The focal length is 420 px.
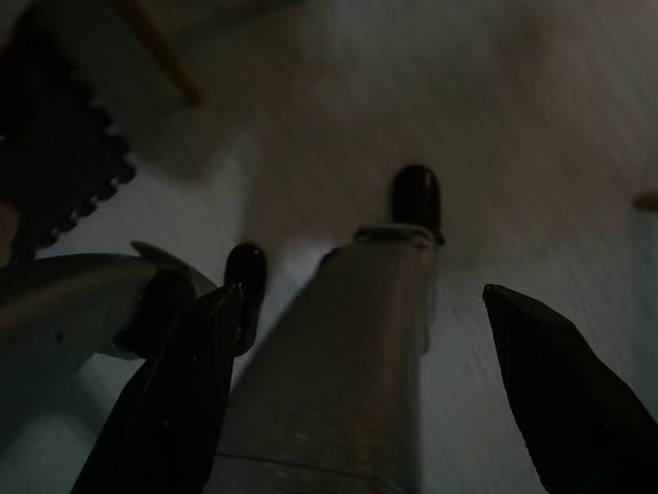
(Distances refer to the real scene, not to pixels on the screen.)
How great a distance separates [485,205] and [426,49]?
0.726 feet

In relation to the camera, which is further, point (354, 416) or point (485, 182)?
point (485, 182)

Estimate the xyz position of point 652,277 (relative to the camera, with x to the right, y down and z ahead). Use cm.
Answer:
(41.1, 4.6, 52.7)

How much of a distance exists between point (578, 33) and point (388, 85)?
0.774 ft

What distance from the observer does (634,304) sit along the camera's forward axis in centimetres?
53.3

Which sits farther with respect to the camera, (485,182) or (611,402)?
(485,182)

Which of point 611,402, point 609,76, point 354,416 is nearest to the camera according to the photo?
point 611,402

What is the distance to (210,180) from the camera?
63.6cm

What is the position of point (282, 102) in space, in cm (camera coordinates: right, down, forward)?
(-6.7, -20.0, 59.8)

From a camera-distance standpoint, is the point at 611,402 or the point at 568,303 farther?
the point at 568,303

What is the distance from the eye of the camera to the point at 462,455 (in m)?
0.593

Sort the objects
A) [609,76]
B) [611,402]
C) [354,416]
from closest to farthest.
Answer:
[611,402] → [354,416] → [609,76]

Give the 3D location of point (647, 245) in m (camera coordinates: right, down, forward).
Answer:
(0.403, 0.005, 0.526)

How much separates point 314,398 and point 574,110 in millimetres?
548

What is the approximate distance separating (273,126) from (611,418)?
1.932 ft

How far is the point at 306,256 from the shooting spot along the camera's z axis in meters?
0.630

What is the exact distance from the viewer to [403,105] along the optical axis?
0.569 m

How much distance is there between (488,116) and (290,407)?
0.524 m

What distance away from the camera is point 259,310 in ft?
2.117

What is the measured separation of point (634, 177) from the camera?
0.520 m

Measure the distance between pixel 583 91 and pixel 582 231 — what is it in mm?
174

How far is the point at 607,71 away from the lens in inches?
20.01

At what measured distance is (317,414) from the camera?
0.374ft
